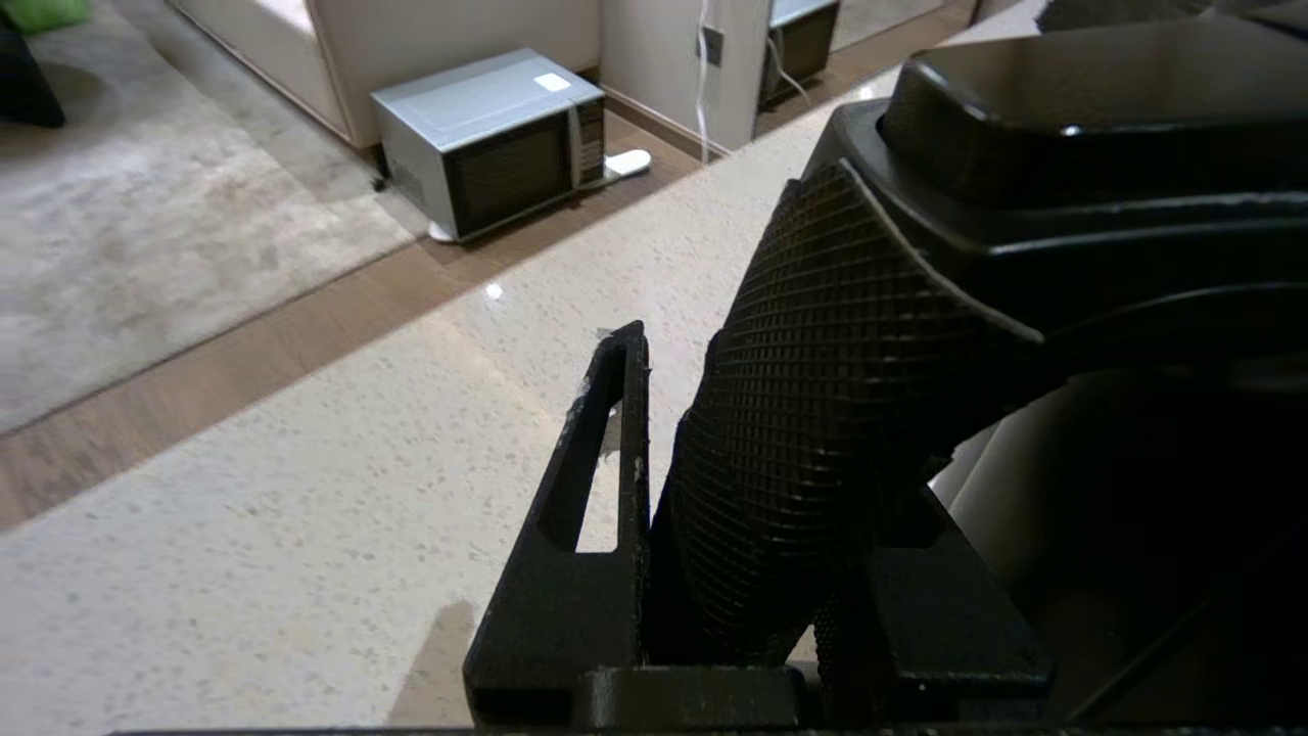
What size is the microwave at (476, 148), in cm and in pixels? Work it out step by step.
Real size ≈ 55.8 cm
Edges: (389, 174), (603, 111)
Size in the image = √((603 - 389)² + (174 - 111)²) = 223 px
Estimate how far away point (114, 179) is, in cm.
171.3
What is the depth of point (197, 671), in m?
0.232
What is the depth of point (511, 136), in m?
1.508
